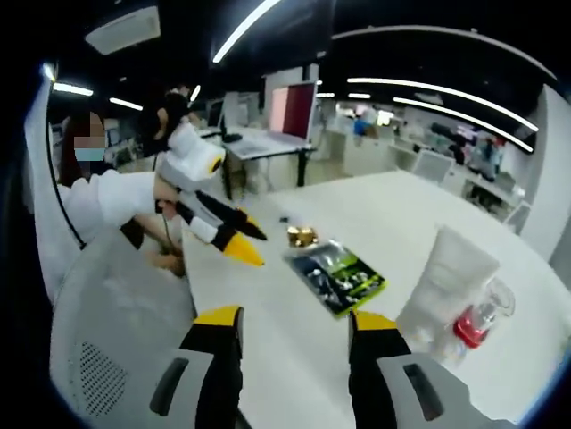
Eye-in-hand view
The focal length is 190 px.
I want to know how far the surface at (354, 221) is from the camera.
Around 0.475 metres.
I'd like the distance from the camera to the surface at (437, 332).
0.101 metres or so.
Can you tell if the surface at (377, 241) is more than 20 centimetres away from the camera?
Yes
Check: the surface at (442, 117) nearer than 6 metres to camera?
Yes
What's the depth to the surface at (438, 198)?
0.673 metres, roughly.
